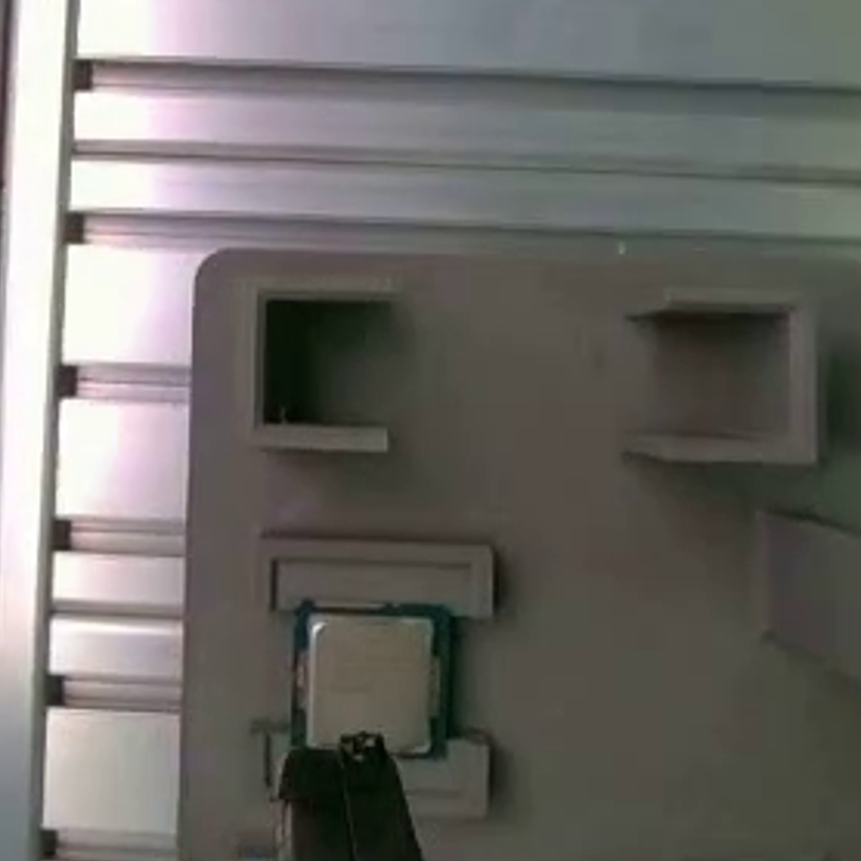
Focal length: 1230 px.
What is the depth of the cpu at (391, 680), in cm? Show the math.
Real size ≈ 3.6 cm
Edge pixels: (296, 675), (447, 683)
Size in the image = √((447 - 296)² + (683 - 675)²) = 151 px
Depth = focal length · real size / size in the image = 1230 · 3.6 / 151 = 29.3 cm
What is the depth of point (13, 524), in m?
0.316
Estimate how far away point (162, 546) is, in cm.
31.7
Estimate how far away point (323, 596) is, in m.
0.297
